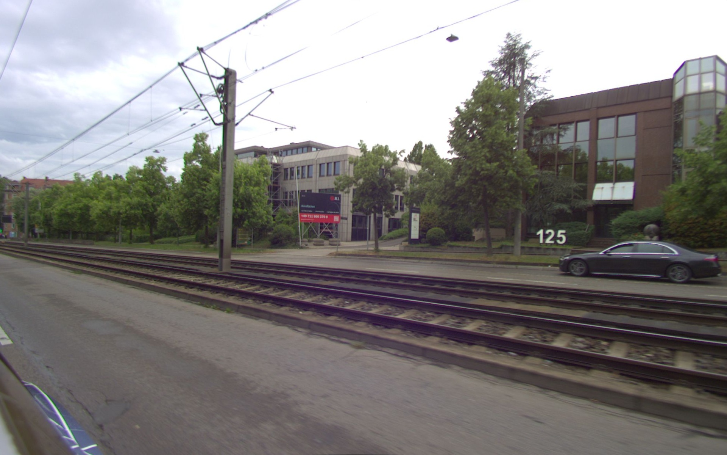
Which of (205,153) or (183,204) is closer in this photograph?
(183,204)

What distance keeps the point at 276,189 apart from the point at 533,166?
40.6 metres

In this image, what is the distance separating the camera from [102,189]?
222 ft

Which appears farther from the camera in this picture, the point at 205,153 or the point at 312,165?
the point at 312,165

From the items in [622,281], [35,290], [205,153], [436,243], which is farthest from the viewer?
[205,153]

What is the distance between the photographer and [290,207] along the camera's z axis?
169 feet

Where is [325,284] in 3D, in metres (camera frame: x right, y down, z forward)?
(-0.87, 1.52, 10.23)

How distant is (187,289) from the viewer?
10.2 metres

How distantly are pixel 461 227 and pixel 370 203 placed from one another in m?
10.3

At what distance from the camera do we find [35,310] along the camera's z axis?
24.9 ft

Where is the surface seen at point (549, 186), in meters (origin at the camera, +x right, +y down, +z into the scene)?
(15.58, -3.11, 30.69)

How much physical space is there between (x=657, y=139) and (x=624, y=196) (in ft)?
13.9

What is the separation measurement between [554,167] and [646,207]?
8295 millimetres

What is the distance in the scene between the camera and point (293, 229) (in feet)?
141

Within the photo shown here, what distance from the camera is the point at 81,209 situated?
2536 inches

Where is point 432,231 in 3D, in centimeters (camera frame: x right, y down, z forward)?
(575, 36, 2928)

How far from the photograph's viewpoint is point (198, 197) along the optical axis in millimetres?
37449

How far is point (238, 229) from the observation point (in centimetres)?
4125

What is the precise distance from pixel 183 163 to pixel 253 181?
8.91m

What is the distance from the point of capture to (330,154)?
47748mm

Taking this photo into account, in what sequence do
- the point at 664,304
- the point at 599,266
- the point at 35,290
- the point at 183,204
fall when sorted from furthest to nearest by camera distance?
1. the point at 183,204
2. the point at 599,266
3. the point at 35,290
4. the point at 664,304

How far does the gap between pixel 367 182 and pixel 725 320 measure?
62.4ft

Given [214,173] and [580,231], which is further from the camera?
[214,173]
